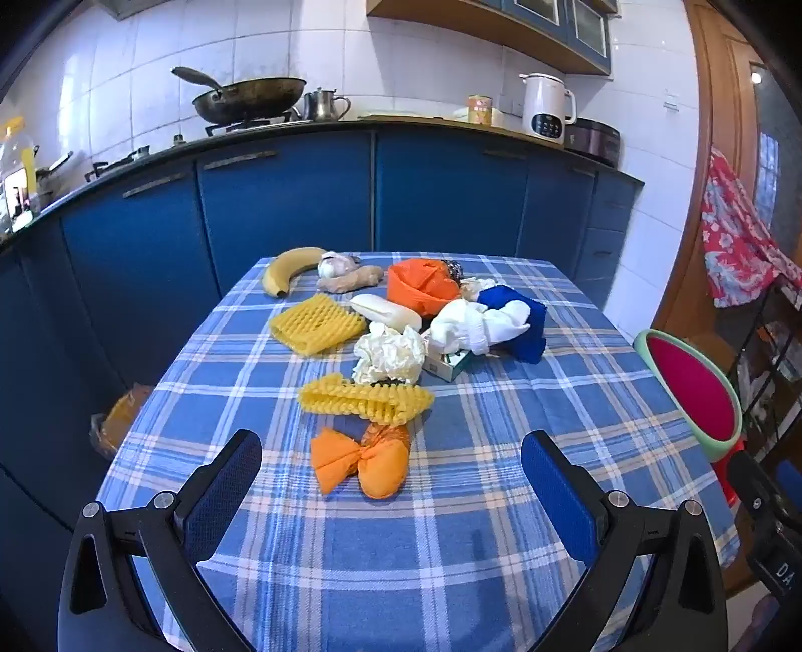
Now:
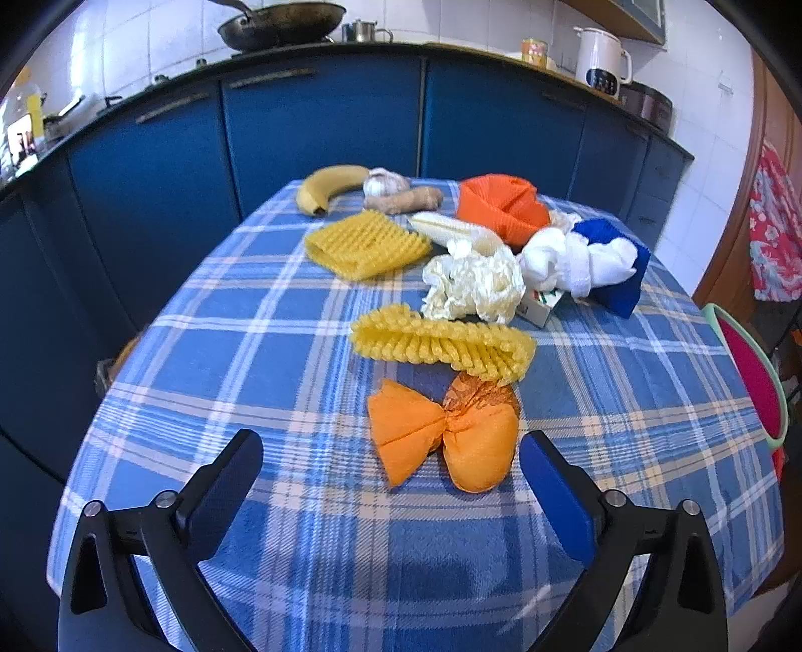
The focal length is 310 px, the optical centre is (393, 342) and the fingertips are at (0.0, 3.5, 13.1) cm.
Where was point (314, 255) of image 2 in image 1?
[276, 335]
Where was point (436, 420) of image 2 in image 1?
[352, 452]
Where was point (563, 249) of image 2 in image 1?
[463, 318]
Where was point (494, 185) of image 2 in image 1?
[412, 268]
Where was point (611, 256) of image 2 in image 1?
[502, 319]
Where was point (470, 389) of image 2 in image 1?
[377, 431]
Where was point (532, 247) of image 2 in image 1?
[437, 320]
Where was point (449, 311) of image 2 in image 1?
[372, 376]
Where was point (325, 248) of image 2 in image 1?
[284, 330]
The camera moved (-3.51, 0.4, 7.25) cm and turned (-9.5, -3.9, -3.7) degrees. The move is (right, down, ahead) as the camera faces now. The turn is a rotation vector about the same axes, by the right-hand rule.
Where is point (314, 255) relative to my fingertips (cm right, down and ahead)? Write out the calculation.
In image 1: (276, 335)
Lens distortion: too large to triangulate
Depth by eye ≈ 23.9 cm
Right of the camera ≈ -6.4 cm
Down from the camera ≈ -7.1 cm
Offset = (right, down, depth) − fingertips = (-6.4, -7.1, 23.9) − (0.0, 3.5, 13.1) = (-6.4, -10.6, 10.8) cm
Between the fingers? no
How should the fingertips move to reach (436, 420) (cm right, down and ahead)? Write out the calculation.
In image 1: (352, 452)
Lens distortion: too large to triangulate
Depth by eye ≈ 12.8 cm
Right of the camera = (x − centre x) × depth ÷ focal length = (436 − 393) × 12.8 ÷ 310 = 1.8 cm
Down from the camera = (y − centre y) × depth ÷ focal length = (420 − 342) × 12.8 ÷ 310 = 3.2 cm
Offset = (right, down, depth) − fingertips = (1.8, 3.2, 12.8) − (0.0, 3.5, 13.1) = (1.8, -0.3, -0.3) cm
Between the fingers? yes
